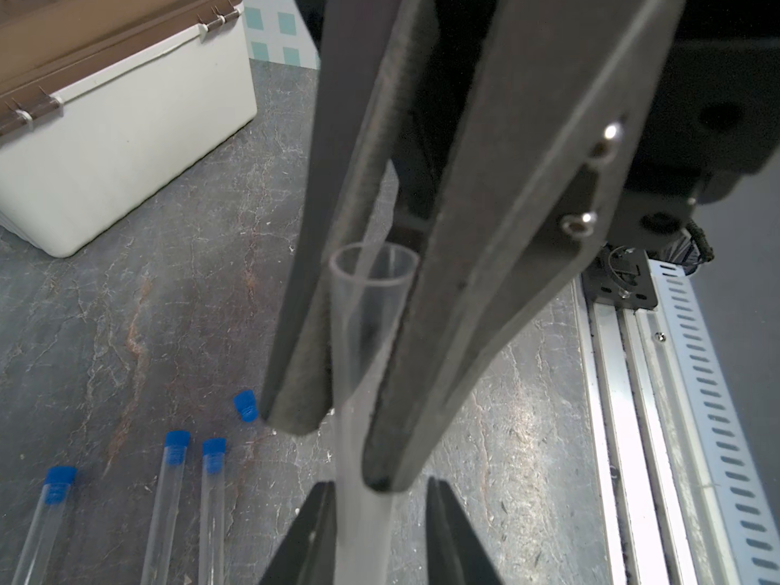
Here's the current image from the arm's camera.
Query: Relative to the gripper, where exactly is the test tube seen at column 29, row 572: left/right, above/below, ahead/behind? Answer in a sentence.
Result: Move the gripper 8.8 inches to the left, 6.4 inches down and 2.8 inches forward.
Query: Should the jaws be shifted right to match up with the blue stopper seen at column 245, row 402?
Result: Nope.
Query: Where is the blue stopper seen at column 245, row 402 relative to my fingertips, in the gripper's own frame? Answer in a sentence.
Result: Measured from the fingertips in the tool frame, the blue stopper seen at column 245, row 402 lies 4.2 inches to the left, 4.4 inches down and 6.4 inches forward.
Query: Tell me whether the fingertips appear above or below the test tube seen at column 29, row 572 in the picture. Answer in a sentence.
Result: In the picture, the fingertips are above the test tube seen at column 29, row 572.
